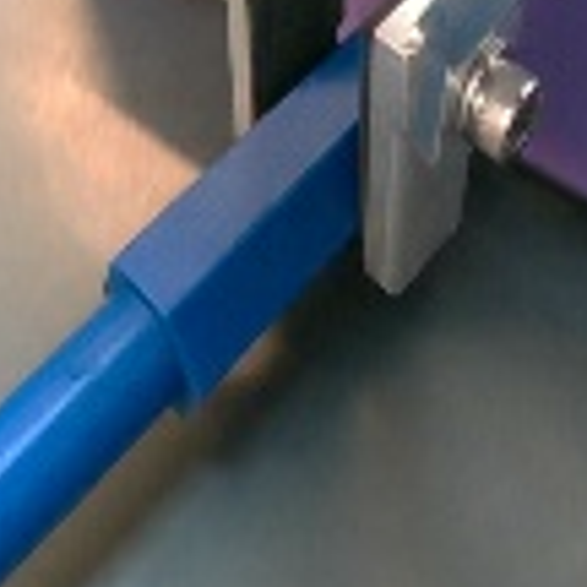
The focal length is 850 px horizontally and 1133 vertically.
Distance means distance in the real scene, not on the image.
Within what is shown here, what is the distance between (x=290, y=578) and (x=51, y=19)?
12.0cm

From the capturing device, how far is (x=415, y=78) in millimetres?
116

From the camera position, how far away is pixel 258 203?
13.1 cm

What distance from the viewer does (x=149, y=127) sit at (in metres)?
0.18

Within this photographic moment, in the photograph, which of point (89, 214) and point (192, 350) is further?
point (89, 214)

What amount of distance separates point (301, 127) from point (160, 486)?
0.05 meters

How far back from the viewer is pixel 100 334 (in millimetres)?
125

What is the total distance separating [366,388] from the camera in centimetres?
14.6

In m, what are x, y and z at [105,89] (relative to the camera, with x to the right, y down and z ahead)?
(-0.041, -0.033, 0.186)

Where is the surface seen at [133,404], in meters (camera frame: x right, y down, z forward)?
(-0.023, 0.012, 0.124)

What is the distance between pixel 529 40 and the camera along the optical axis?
15.1cm

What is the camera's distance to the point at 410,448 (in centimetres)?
14.0

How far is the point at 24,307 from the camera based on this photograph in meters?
0.16

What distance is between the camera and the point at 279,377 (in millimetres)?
147

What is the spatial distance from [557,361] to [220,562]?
0.06m

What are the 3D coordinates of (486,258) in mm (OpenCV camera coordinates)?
(36, -5, 159)

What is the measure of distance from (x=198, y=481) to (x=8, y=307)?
47 mm

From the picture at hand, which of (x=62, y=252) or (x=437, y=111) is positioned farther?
(x=62, y=252)

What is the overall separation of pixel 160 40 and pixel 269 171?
7.0 cm
